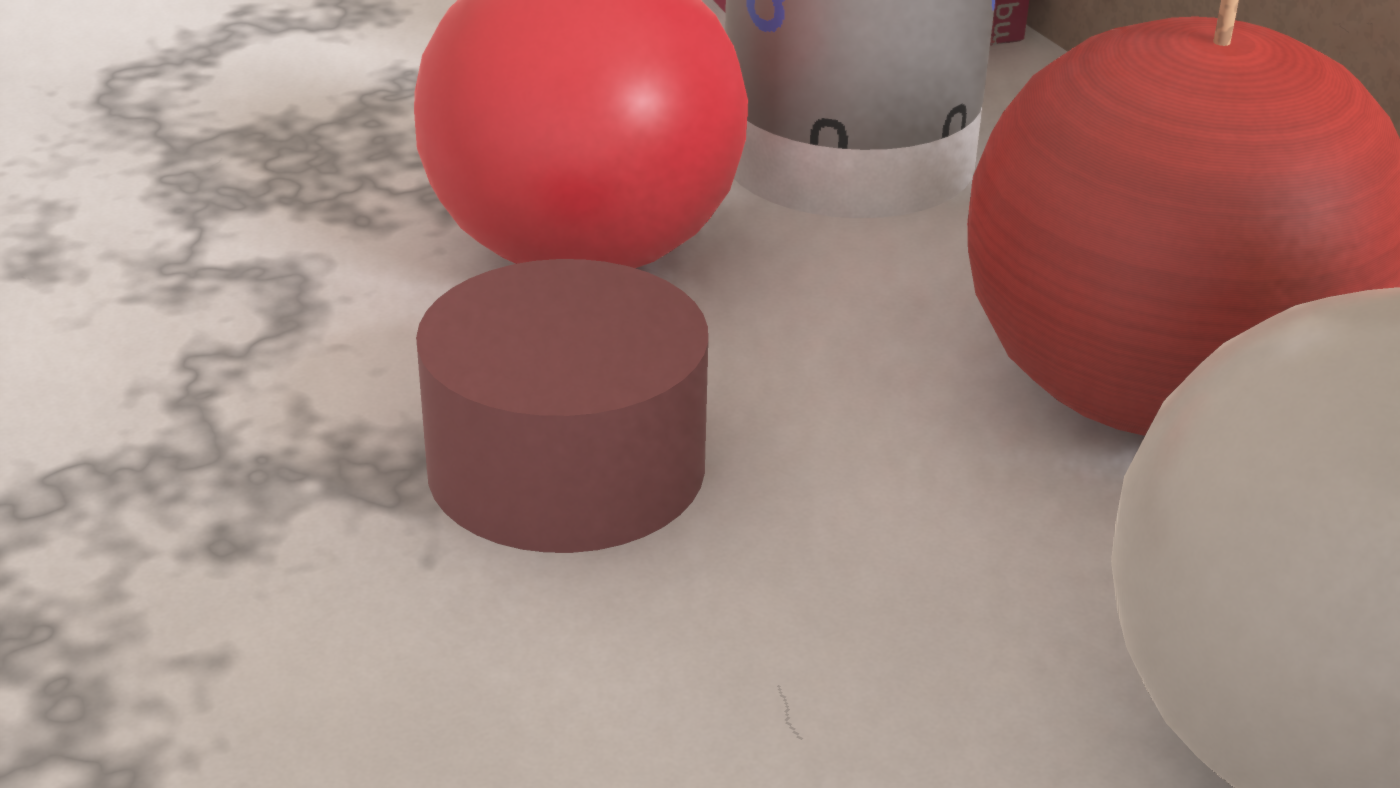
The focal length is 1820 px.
The spot at (316, 419) sits 298 mm from the camera.
The camera is separated from the cylinder at (564, 404) by 260 mm.
As the crow flies, the cylinder at (564, 404) to the spot at (1157, 23) is 111 mm.
As the crow flies, the spot at (442, 328) to the spot at (316, 419) is 36 mm.
The distance separating the spot at (1203, 387) and the spot at (643, 40) is roughly 128 mm.
The spot at (1157, 23) is at a depth of 283 mm.
The spot at (626, 493) and the spot at (690, 423) are 15 mm apart.
